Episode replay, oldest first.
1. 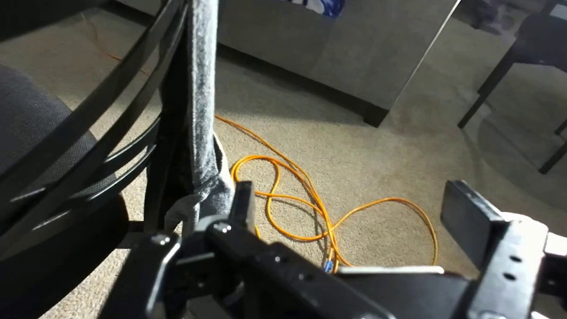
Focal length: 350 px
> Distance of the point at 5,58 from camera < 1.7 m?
yep
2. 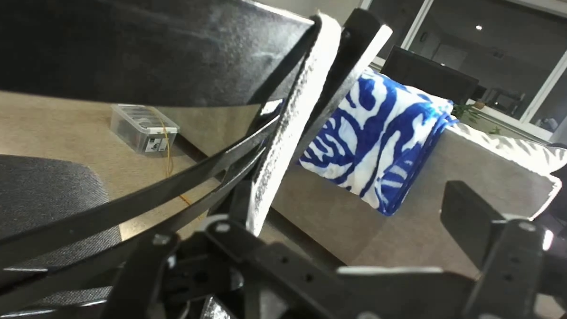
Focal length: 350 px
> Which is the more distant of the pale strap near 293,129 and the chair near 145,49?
the pale strap
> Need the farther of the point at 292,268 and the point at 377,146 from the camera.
the point at 377,146
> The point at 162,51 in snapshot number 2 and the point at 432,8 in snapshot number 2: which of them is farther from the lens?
the point at 432,8 in snapshot number 2
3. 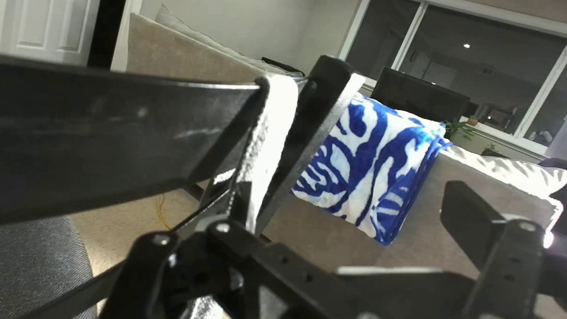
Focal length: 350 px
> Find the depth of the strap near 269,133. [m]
0.16 m
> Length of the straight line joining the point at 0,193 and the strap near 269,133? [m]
0.10 m
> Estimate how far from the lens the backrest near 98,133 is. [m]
0.10 m
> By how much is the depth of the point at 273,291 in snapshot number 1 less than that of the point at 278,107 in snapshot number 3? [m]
0.07 m
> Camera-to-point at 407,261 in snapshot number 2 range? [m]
1.27 m
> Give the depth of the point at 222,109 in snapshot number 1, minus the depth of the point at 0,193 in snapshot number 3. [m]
1.29 m
